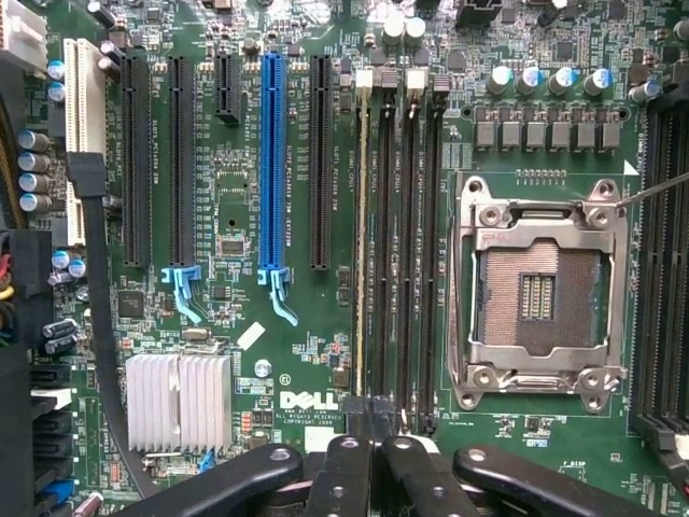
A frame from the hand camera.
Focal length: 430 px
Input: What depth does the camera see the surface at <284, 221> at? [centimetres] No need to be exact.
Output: 19 centimetres
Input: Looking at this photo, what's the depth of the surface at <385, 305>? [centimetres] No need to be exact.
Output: 19 centimetres
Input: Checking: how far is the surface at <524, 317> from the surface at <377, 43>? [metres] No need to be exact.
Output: 0.14 metres
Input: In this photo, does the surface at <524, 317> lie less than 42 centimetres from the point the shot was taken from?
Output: yes
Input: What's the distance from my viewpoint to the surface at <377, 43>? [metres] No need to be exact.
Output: 0.18 metres
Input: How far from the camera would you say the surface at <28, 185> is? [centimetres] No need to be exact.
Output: 19 centimetres
